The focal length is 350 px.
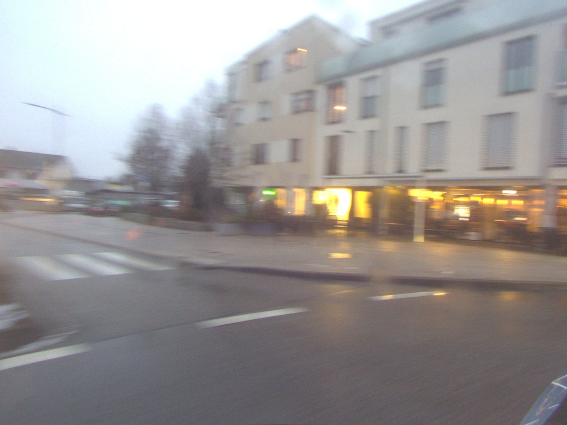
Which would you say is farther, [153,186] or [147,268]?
[153,186]

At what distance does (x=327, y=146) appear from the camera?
905 inches

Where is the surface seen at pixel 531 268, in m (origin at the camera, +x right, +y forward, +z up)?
(5.97, 8.53, -1.29)

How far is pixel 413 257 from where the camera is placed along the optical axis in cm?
966

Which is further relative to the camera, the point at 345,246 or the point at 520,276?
the point at 345,246

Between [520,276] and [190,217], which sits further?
[190,217]

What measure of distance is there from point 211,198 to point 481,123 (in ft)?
55.8

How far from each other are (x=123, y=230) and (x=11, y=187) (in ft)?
87.1

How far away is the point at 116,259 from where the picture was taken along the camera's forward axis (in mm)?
9583

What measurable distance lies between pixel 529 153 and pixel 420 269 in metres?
10.7

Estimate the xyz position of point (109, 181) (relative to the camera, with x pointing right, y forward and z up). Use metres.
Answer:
(-30.42, 61.25, 5.29)

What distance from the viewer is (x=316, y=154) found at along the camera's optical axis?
2348cm

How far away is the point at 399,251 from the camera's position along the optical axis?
10.9 metres

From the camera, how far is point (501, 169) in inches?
621

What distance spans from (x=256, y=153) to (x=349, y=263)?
20.1 meters

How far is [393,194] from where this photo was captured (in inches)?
827

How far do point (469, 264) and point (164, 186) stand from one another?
2227 centimetres

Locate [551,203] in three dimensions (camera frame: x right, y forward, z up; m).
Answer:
(10.79, 14.22, 0.34)

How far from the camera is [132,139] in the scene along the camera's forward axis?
2447cm

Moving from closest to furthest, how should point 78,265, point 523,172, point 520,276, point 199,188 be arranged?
point 520,276
point 78,265
point 523,172
point 199,188

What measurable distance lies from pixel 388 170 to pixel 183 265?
14093 mm

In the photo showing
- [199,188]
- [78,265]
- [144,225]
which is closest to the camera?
[78,265]

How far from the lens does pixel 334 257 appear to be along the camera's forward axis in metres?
9.79
